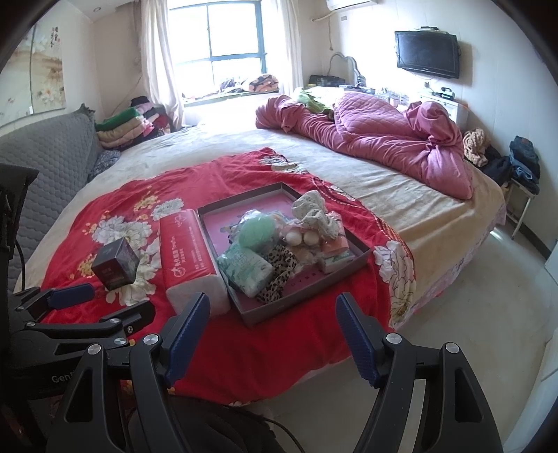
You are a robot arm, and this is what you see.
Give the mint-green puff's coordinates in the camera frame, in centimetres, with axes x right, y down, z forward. (-2.6, -1.4, 29.9)
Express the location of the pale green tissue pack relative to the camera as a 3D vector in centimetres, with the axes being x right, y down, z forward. (-3.9, 4.0, 28.4)
